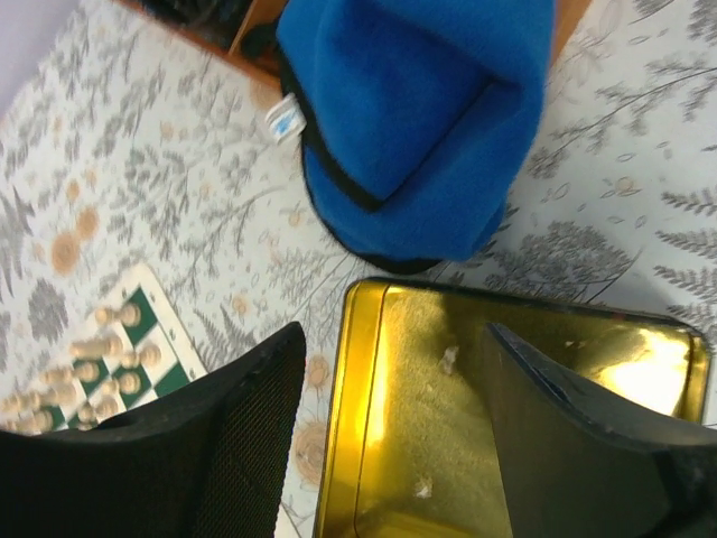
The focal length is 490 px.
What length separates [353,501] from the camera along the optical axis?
29.9 cm

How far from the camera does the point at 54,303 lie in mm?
470

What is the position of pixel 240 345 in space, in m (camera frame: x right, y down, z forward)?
(-0.086, 0.056, 0.363)

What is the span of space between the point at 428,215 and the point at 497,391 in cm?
10.2

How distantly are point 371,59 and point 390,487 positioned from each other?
0.24 meters

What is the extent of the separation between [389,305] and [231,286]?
0.13 metres

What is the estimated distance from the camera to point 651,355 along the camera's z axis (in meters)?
0.23

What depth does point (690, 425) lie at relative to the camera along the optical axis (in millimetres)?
69

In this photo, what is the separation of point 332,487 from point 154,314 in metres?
0.22

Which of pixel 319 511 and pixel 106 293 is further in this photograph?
pixel 106 293

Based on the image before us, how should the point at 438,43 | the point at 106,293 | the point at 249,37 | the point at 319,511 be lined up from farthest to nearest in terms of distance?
1. the point at 106,293
2. the point at 249,37
3. the point at 319,511
4. the point at 438,43

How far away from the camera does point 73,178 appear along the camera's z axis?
0.47 metres

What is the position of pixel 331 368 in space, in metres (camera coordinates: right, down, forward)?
(-0.018, 0.066, 0.325)

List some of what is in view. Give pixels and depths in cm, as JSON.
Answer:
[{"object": "blue pouch", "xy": [410, 112], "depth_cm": 20.8}]

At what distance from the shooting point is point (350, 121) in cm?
21.0

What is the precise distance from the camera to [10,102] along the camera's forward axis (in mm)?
520

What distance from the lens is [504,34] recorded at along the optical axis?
0.17m

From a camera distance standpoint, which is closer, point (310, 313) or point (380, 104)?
point (380, 104)
